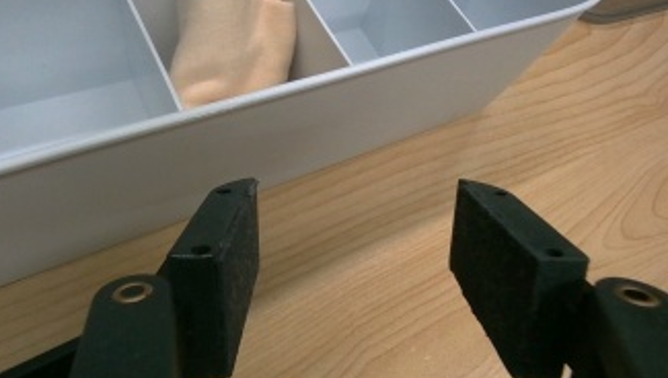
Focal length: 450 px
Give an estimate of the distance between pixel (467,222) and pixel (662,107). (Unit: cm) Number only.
27.3
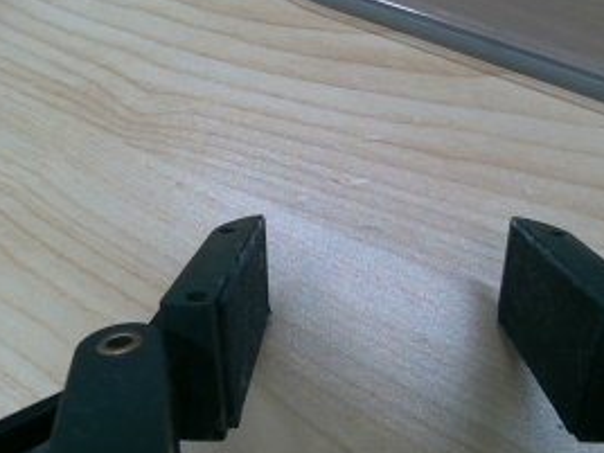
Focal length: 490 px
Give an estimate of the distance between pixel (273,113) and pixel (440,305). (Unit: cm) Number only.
7.0
